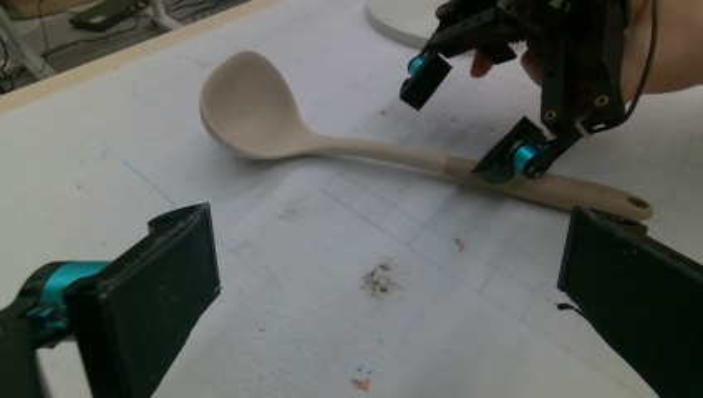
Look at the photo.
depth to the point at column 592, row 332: 182 mm
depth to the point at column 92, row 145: 275 mm
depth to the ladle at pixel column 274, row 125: 275 mm
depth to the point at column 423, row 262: 208 mm
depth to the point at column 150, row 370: 64 mm
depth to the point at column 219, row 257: 209 mm
